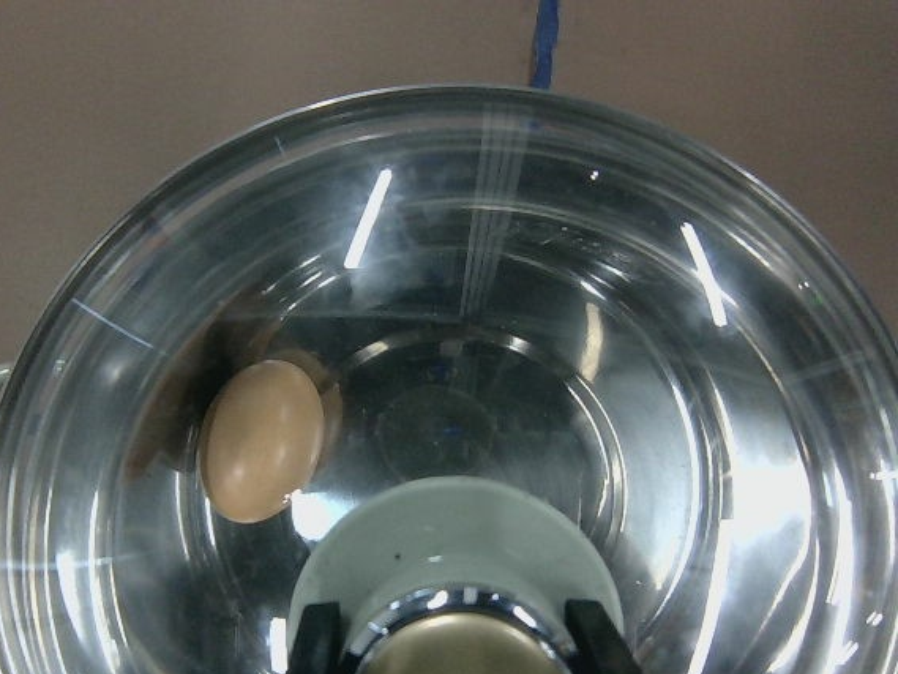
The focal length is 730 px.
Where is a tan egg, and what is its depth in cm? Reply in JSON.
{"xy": [261, 434], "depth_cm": 25.4}
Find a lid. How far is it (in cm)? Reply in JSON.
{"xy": [472, 295], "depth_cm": 26.5}
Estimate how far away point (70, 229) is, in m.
0.321
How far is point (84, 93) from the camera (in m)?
0.314
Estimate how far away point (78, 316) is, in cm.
19.5
